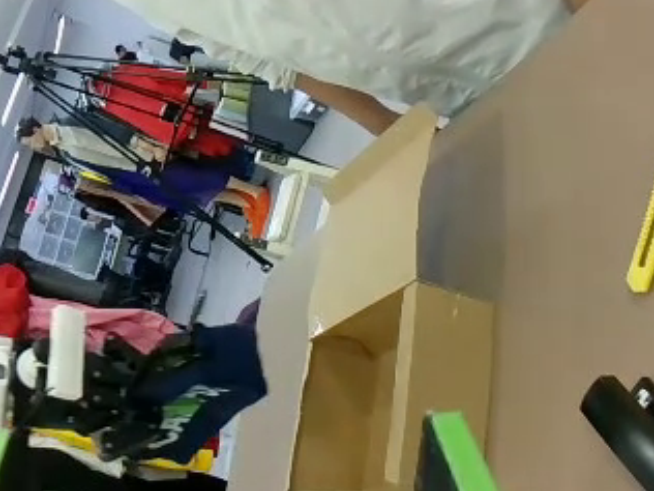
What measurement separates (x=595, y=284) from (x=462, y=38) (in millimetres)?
326

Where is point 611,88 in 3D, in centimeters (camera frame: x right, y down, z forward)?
(24.4, -12.9, 59.7)

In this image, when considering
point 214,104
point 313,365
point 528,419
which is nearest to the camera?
point 528,419

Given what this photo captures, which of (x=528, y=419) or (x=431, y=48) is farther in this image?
(x=431, y=48)

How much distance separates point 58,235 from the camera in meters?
5.362

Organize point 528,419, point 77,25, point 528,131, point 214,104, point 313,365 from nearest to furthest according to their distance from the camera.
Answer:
point 528,419 < point 528,131 < point 313,365 < point 214,104 < point 77,25

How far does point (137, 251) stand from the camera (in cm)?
565.7

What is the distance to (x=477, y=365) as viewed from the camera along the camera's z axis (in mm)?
639

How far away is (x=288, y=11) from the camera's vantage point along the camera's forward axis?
74.8 cm

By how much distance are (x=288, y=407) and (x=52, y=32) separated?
196.78 inches

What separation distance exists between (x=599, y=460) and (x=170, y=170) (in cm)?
412.4

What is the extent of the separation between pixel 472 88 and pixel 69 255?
16.360 feet

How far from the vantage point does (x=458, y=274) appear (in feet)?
2.499

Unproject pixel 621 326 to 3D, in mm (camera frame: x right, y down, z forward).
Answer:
(217, 59, 519)

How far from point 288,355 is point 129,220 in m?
4.711

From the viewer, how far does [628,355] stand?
1.652 ft

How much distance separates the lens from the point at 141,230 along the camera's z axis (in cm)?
566.8

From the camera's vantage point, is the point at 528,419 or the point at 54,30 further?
the point at 54,30

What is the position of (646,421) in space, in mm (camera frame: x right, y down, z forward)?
(198, 107, 424)

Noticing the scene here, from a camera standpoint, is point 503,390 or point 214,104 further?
point 214,104

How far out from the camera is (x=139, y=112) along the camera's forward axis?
4.178m

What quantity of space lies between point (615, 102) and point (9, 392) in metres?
0.561

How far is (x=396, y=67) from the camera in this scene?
817 millimetres
